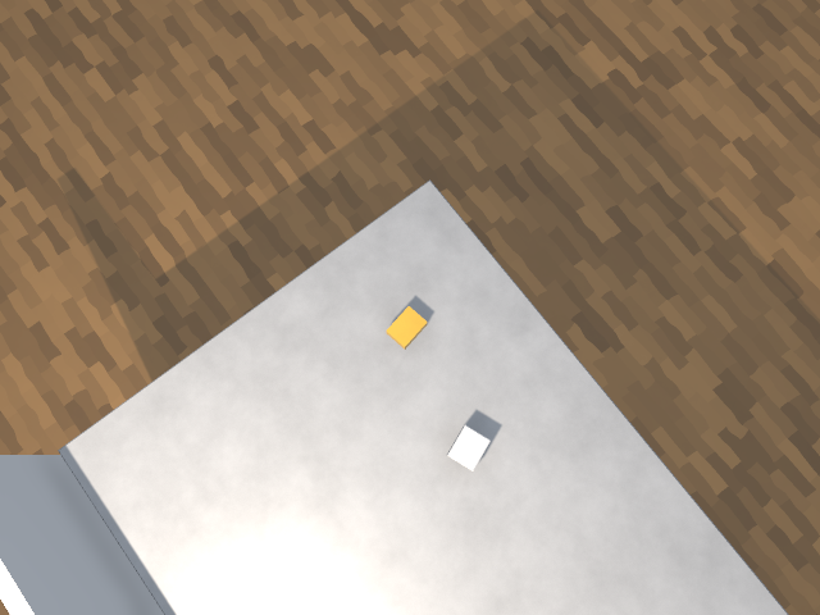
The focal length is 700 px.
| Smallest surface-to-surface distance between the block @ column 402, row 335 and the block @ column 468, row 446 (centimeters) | 13.4 centimeters |
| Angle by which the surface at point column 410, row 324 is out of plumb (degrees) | 90° |
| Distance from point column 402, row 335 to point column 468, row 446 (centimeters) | 17.6 centimeters |
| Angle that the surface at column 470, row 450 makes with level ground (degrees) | 0° |
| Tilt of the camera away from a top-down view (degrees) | 12° |
